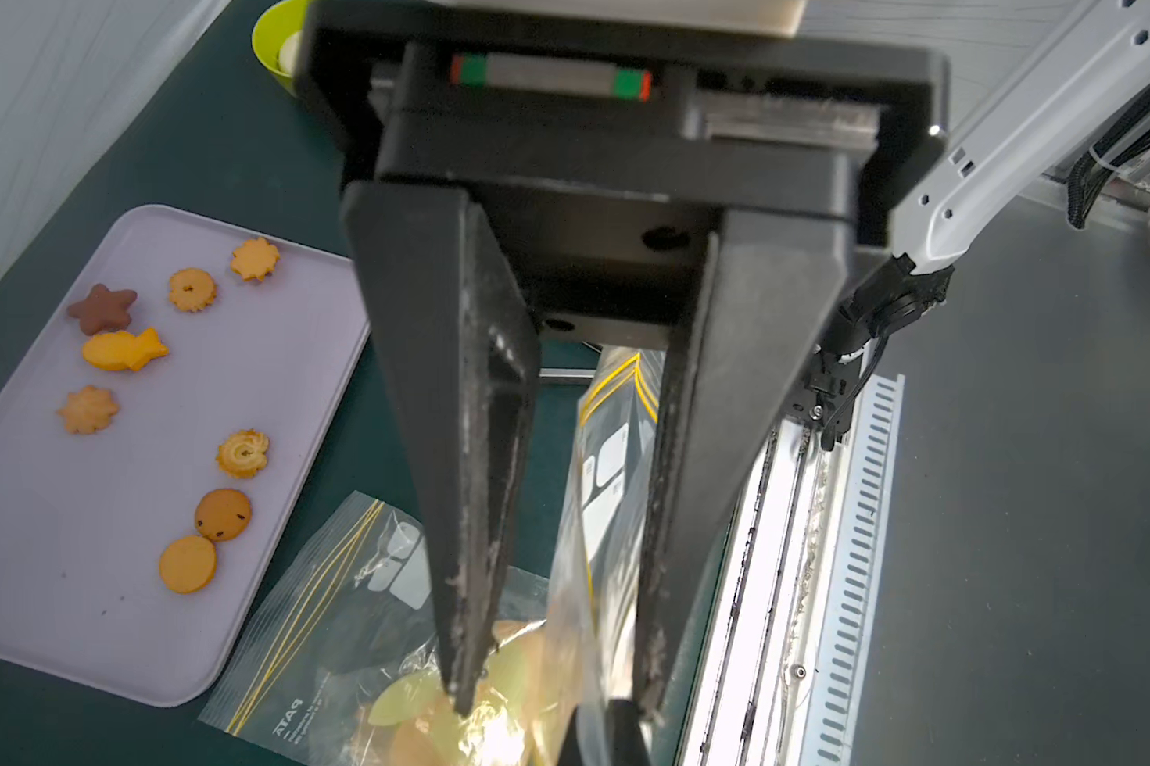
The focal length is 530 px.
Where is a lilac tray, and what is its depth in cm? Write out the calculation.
Pixel: (19, 517)
Edge pixels: (1, 390), (289, 516)
Apparent size = √((289 − 1)² + (516 − 390)²) = 314 px
Actual size ≈ 27.7 cm
Depth = focal length × actual size ÷ apparent size = 530 × 27.7 ÷ 314 = 46.8 cm
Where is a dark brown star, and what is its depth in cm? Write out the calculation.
Pixel: (102, 306)
Edge pixels: (68, 304), (131, 317)
Apparent size = √((131 − 68)² + (317 − 304)²) = 64 px
Actual size ≈ 5.6 cm
Depth = focal length × actual size ÷ apparent size = 530 × 5.6 ÷ 64 = 46.4 cm
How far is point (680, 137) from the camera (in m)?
0.078
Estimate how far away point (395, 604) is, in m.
0.426
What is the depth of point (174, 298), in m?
0.491
